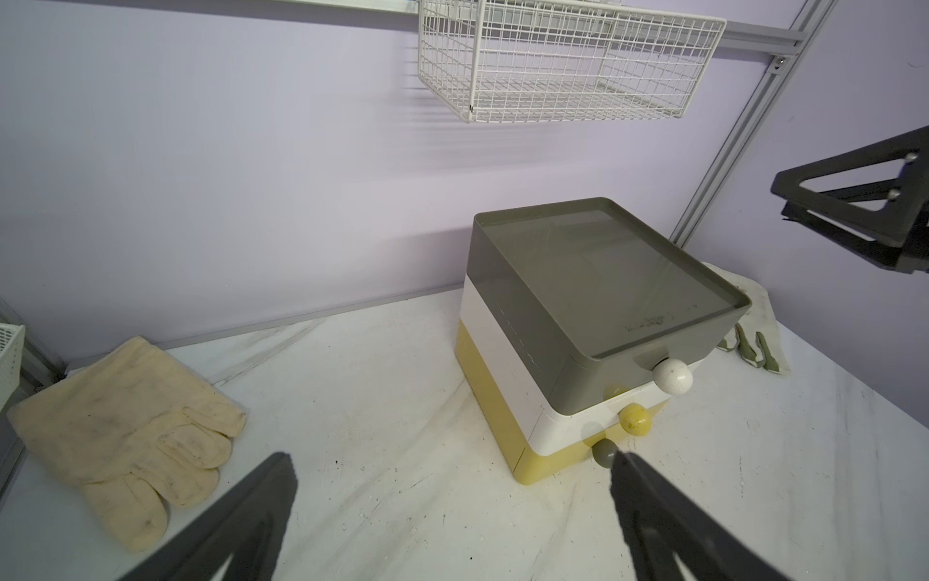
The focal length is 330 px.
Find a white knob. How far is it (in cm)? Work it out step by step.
Position in the image: (672, 376)
Edge pixels: (658, 386), (688, 367)
Size in the image = sqrt((688 - 658)^2 + (386 - 367)^2) = 36 px
Actual size ≈ 2.8 cm
Depth = focal length * actual size / size in the image = 330 * 2.8 / 36 = 25.7 cm
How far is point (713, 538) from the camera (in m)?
0.064
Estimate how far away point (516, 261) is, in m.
0.319
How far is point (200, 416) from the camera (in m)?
0.380
